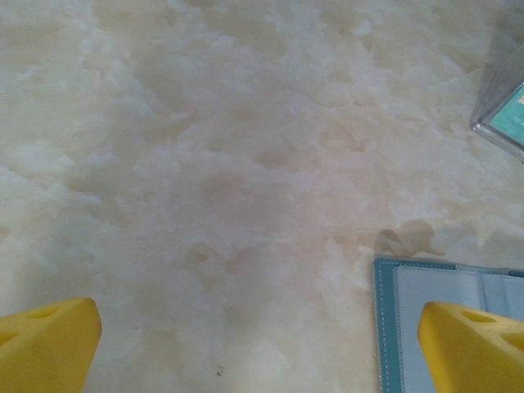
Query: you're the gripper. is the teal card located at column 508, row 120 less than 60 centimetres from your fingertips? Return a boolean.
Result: True
